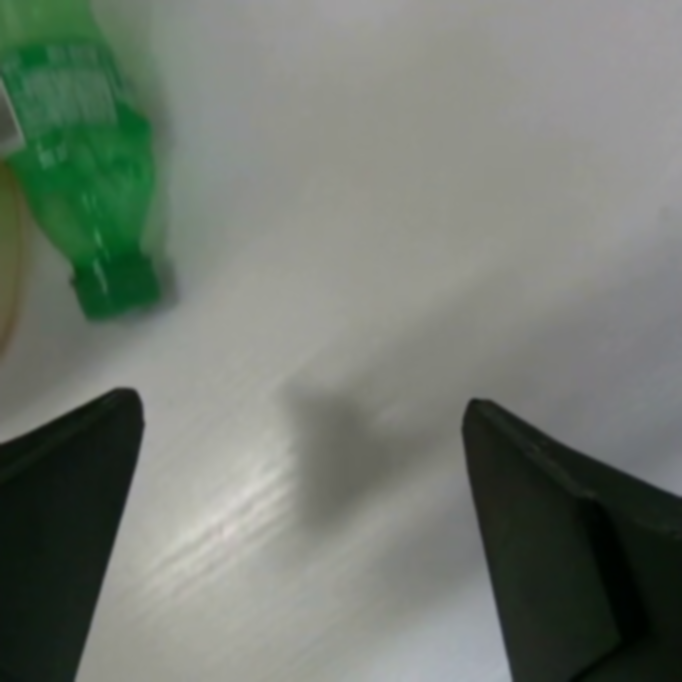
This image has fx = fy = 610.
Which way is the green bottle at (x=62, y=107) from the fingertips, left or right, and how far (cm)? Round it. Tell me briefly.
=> Best guess: 8 centimetres left.
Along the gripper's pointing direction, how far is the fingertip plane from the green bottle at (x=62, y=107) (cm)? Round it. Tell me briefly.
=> 11 centimetres more.
